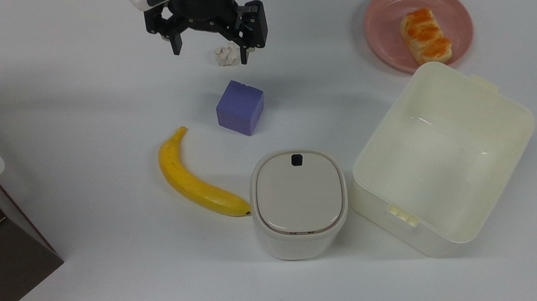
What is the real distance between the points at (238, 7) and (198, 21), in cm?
5.2
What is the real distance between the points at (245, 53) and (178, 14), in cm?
10.3
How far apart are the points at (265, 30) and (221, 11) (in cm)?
8.4
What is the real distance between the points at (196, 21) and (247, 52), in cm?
8.2
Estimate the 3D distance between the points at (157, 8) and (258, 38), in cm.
12.7
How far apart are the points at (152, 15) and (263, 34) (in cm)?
13.9
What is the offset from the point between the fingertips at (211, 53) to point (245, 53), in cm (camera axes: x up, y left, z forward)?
-0.5, -4.8, -2.4
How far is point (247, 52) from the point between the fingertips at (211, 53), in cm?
5.8
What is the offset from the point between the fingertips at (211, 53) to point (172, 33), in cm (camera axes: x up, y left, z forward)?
1.7, 4.3, -4.6
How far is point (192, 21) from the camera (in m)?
0.655
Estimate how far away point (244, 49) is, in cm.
70.4
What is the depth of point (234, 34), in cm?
67.5
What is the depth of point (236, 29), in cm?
67.9
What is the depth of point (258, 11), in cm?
64.9
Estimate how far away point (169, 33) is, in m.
0.696
